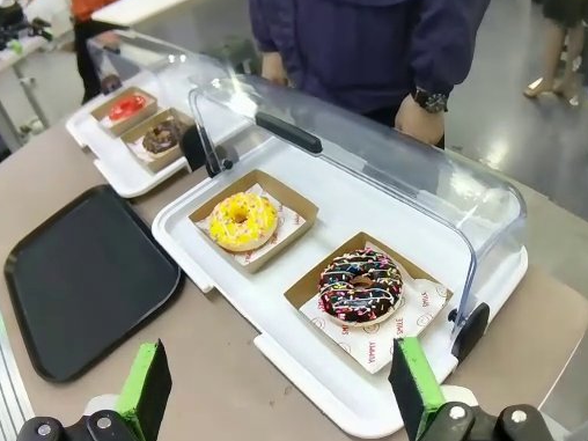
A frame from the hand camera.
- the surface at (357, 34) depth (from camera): 0.661m
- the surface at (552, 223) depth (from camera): 1.483m
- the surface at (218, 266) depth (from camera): 0.545m
